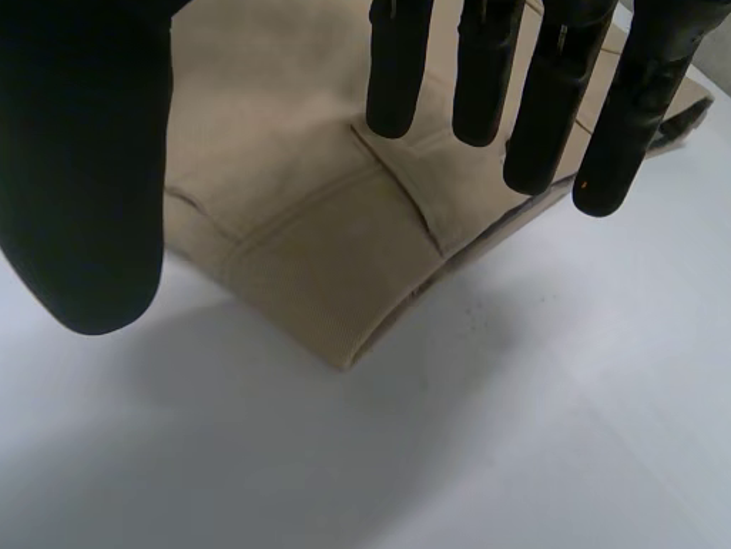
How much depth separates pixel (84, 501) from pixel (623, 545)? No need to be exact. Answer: Approx. 43mm
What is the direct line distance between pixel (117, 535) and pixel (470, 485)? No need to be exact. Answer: Approx. 87mm
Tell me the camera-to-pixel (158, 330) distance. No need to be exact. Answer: Approx. 142mm
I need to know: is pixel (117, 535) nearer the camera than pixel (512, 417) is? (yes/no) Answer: Yes
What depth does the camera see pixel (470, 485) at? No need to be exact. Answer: Approx. 151mm
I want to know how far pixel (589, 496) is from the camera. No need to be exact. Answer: Approx. 164mm
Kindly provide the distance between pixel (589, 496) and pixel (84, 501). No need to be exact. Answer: Approx. 135mm
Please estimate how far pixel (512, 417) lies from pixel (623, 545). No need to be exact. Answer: Approx. 48mm
